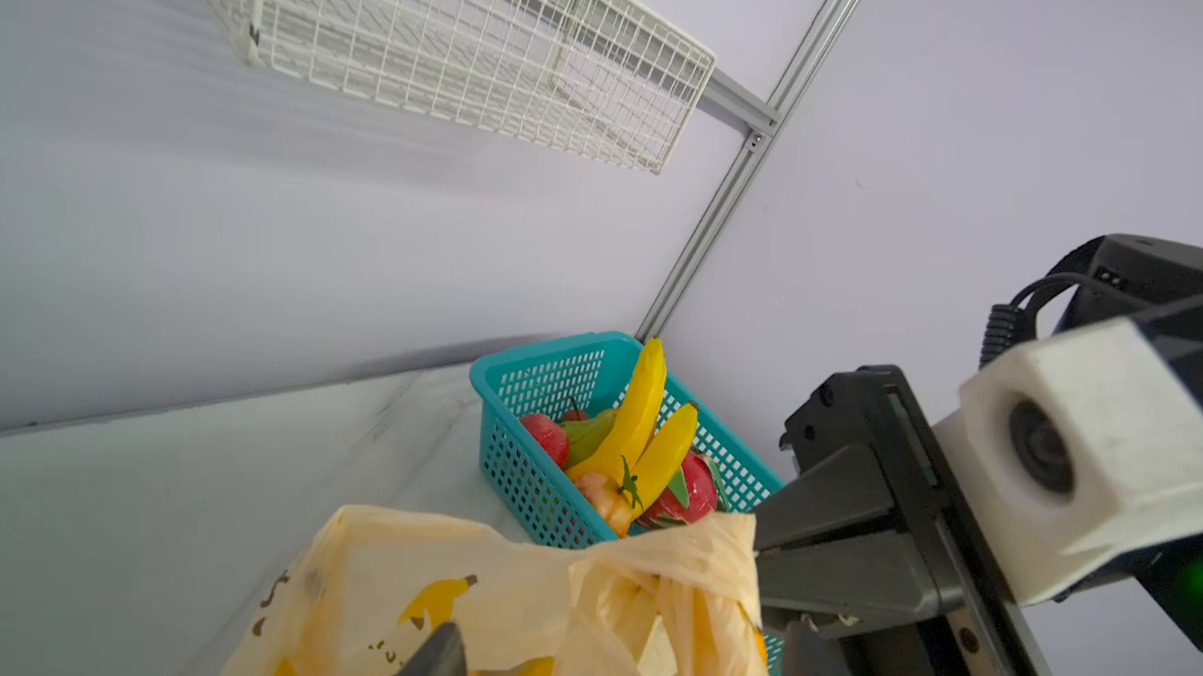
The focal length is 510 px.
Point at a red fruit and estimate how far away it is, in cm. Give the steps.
Pixel: (554, 433)
Edge pixels: (531, 414), (568, 457)
Size in the image = √((568 − 531)² + (457 − 414)²) = 57 px
True size ≈ 5.1 cm
Distance = focal length × true size / size in the image = 510 × 5.1 / 57 = 45.6 cm
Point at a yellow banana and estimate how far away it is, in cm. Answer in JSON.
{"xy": [624, 442], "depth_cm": 46.3}
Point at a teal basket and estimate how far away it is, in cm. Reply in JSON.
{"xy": [545, 377], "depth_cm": 54.0}
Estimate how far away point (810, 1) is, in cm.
66.4
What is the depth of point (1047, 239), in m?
0.599
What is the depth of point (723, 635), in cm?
11.7
